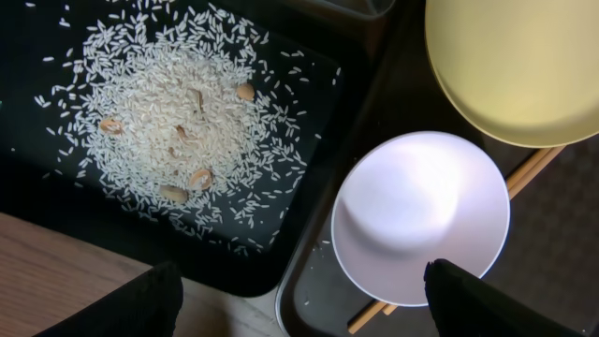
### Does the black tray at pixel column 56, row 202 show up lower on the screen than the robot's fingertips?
no

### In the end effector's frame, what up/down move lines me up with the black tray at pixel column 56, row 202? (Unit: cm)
down 4.5

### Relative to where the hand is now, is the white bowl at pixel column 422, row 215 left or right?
right

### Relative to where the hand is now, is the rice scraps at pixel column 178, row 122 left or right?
left

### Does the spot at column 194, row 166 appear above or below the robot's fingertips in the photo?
above

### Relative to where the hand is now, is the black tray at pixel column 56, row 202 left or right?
left

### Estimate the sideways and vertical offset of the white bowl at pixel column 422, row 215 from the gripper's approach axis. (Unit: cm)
right 9.8 / down 7.0

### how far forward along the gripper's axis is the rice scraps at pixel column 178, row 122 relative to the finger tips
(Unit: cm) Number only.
13.5

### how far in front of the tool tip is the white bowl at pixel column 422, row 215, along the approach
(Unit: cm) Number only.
13.4

